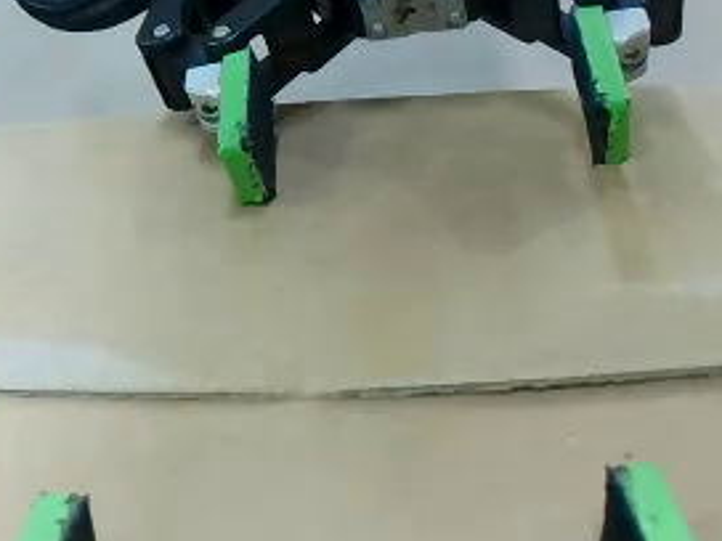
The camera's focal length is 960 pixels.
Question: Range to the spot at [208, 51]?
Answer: ~252 mm

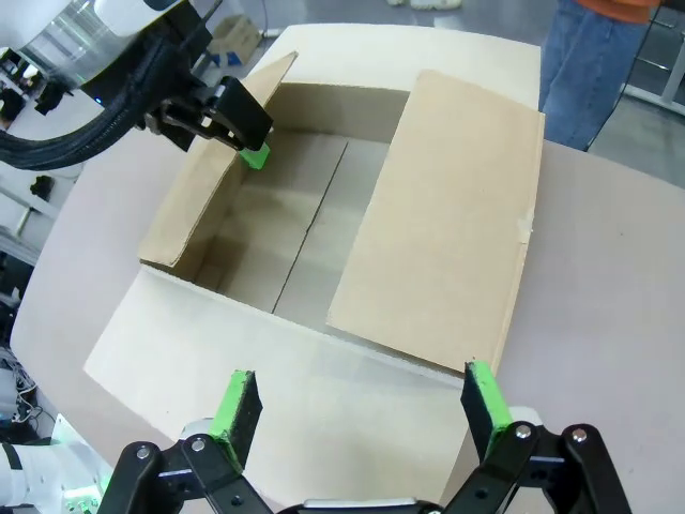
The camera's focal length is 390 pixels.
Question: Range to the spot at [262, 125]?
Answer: ~273 mm

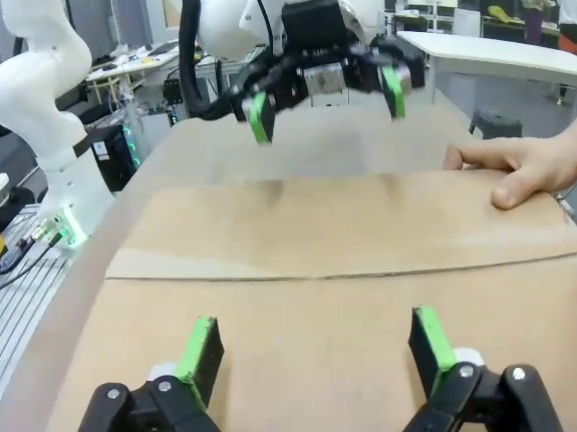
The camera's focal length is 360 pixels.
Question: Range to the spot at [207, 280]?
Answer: ~198 mm

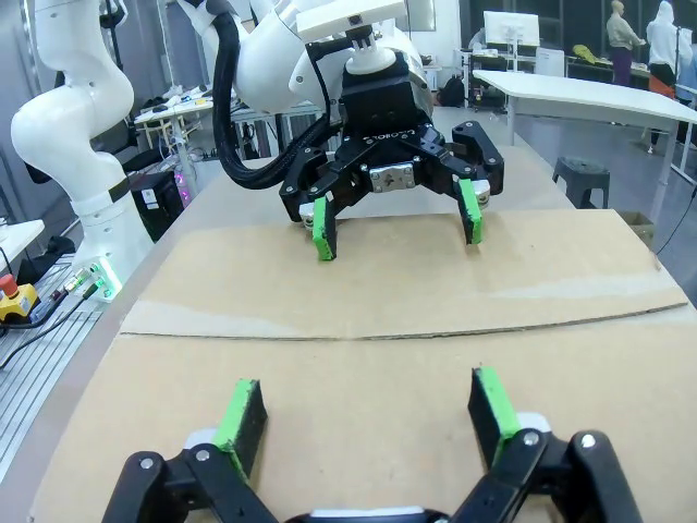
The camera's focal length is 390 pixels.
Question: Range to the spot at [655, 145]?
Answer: ~3171 mm

